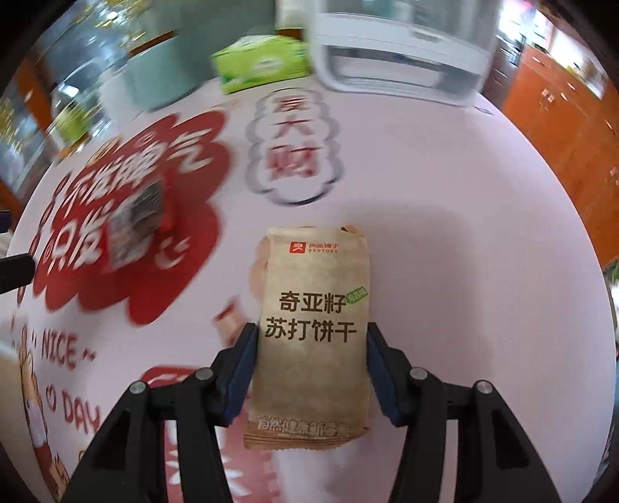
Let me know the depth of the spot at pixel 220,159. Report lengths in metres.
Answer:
~0.195 m.
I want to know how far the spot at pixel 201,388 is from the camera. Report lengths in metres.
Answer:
~0.065 m.
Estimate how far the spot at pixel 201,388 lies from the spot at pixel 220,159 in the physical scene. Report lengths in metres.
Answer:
~0.198 m.
